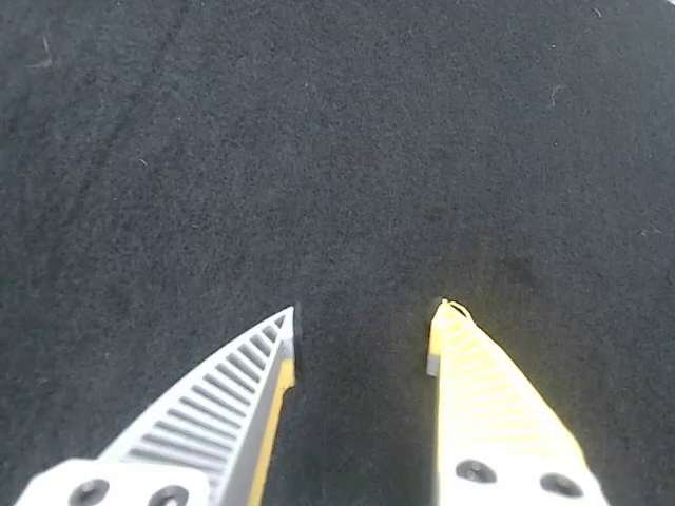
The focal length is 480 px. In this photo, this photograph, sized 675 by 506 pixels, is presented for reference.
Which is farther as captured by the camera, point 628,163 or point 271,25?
point 628,163

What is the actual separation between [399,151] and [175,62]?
97 mm

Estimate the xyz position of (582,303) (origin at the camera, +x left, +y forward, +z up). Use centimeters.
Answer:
(-10.7, 20.2, -2.3)

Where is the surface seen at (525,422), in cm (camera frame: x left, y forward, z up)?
(-3.6, 8.8, -3.2)

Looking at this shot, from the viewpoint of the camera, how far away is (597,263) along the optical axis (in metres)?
0.209

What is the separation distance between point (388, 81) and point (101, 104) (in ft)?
0.385

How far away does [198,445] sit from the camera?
8.4cm

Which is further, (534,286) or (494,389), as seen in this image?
(534,286)

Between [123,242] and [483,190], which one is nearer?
[123,242]

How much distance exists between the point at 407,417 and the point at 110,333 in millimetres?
104

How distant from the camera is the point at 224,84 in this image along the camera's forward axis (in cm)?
19.2

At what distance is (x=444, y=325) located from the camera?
130 millimetres

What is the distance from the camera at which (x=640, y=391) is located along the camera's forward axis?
196 mm

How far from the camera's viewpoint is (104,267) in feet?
0.526

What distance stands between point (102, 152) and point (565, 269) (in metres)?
0.189

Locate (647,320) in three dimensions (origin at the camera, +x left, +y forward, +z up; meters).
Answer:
(-0.137, 0.206, -0.032)

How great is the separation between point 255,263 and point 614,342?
151 mm

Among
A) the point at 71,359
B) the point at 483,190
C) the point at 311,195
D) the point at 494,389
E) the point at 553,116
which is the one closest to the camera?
the point at 494,389

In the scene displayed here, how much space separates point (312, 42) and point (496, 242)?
0.116 meters

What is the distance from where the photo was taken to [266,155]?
0.187m

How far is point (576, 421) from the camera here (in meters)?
0.185

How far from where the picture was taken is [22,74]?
0.174m

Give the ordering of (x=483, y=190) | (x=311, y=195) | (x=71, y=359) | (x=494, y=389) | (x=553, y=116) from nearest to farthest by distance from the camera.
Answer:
(x=494, y=389), (x=71, y=359), (x=311, y=195), (x=483, y=190), (x=553, y=116)
